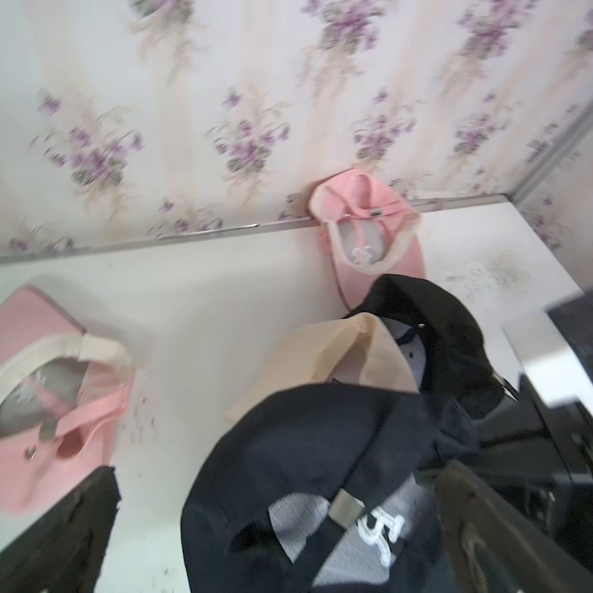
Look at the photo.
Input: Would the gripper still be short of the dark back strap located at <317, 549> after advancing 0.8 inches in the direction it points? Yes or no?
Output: Yes.
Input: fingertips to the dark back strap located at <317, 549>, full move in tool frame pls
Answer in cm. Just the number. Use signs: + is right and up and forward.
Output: (+2.2, -13.1, +5.1)
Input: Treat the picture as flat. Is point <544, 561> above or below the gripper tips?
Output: Below.
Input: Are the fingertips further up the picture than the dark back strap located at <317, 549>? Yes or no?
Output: Yes.
